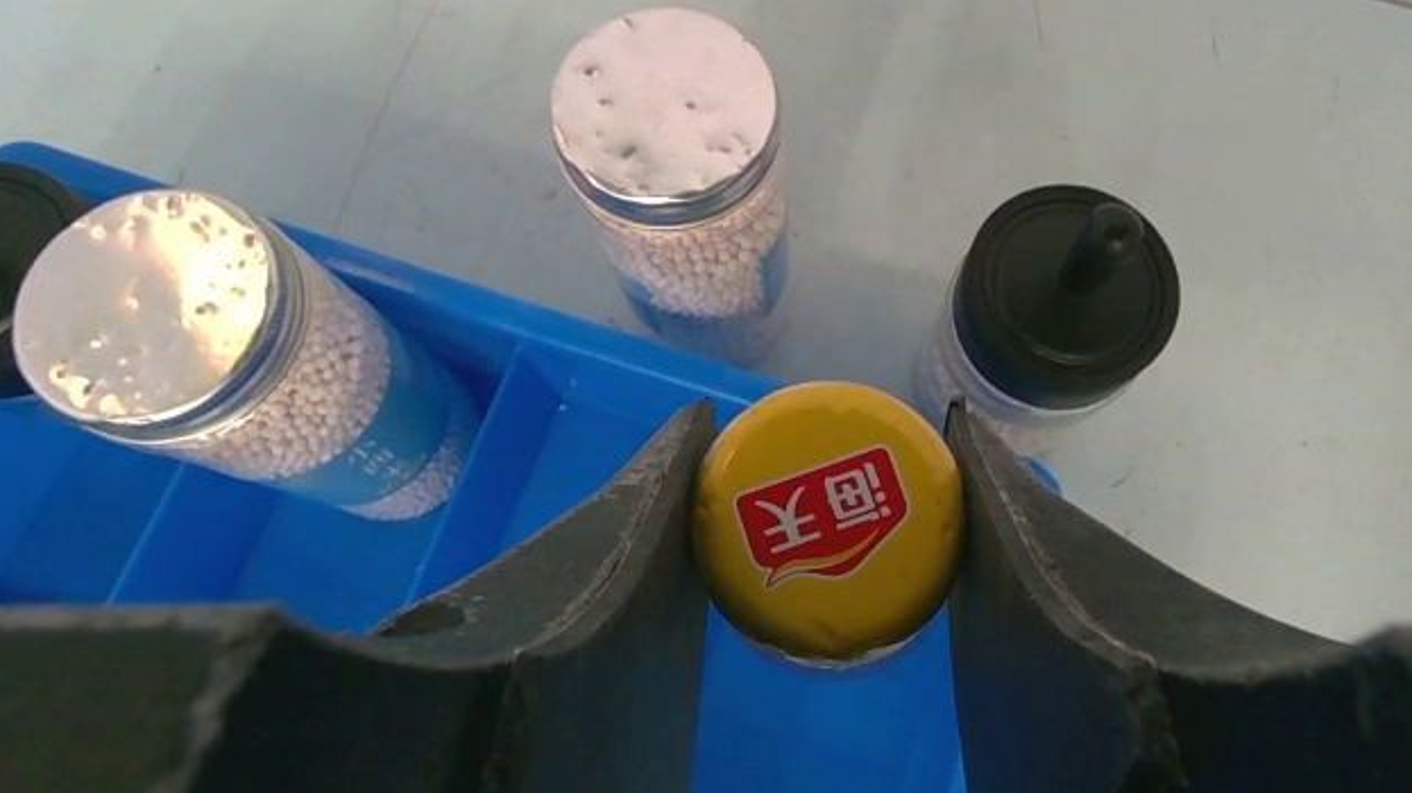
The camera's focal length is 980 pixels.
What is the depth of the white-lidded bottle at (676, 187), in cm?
24.7
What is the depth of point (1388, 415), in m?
0.381
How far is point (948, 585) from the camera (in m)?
0.116
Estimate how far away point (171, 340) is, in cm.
21.1
